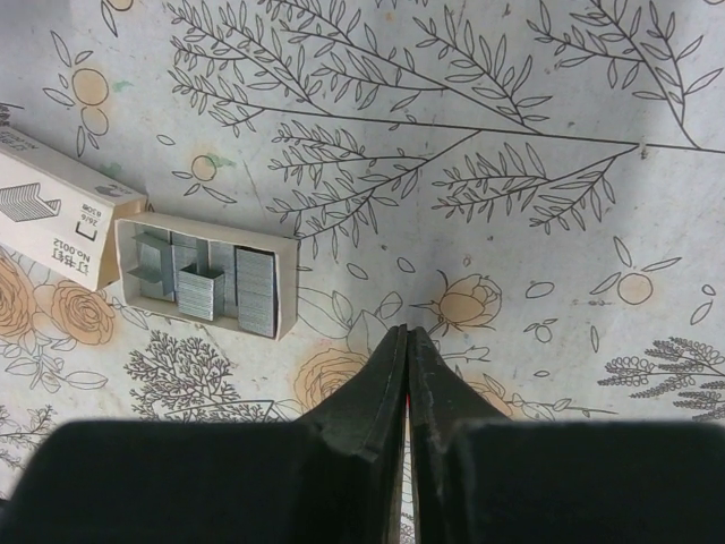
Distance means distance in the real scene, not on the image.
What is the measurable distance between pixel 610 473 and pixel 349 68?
125 mm

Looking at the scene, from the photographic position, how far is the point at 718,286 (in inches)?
4.78

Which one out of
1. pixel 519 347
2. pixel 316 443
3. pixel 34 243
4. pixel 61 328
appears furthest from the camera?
pixel 61 328

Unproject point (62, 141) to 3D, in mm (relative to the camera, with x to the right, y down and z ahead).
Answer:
(-97, -43, 170)

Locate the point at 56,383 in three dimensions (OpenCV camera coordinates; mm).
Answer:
(-125, 46, 212)

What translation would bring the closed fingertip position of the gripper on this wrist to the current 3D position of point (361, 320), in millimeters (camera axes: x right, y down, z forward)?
(-14, -5, 10)

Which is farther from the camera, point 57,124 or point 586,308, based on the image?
point 57,124

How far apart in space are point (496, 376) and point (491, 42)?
9.6 cm

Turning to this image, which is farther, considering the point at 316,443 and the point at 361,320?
the point at 361,320

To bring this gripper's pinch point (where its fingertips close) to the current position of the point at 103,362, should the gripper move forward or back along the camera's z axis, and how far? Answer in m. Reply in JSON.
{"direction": "forward", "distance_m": 0.051}

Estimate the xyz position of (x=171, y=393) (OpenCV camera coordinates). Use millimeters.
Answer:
(-72, 47, 194)

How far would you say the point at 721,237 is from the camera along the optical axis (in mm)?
118

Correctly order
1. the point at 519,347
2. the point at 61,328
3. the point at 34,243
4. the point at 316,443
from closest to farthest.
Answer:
the point at 316,443, the point at 519,347, the point at 34,243, the point at 61,328

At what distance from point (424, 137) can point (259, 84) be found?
0.163ft

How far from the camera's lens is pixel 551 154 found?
124mm

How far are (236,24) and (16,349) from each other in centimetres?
16.2

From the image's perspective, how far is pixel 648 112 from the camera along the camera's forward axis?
0.11m

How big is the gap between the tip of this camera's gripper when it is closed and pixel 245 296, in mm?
51

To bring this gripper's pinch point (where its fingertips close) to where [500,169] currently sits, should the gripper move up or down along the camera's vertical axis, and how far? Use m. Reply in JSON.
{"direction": "up", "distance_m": 0.048}

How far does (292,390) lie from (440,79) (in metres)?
0.11

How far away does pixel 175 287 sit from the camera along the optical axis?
16.2 cm

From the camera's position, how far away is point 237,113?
0.15m

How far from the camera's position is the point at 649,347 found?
0.13 m

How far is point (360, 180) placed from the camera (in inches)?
5.62

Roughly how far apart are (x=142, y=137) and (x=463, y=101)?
101 mm

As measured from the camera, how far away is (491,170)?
130mm
